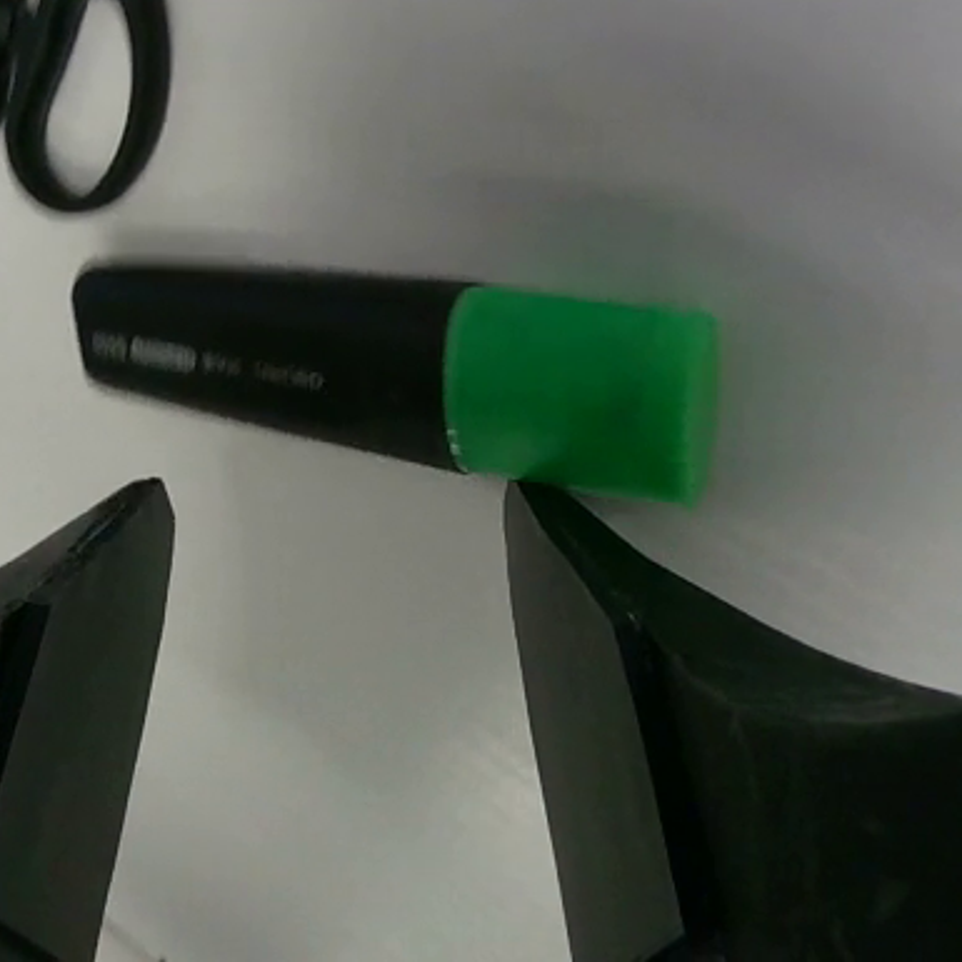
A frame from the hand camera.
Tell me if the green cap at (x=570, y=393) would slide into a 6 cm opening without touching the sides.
yes

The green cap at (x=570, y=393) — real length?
3.4 cm

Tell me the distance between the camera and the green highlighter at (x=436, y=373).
13.1 cm

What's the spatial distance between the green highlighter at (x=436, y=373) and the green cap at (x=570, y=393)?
1.9 cm

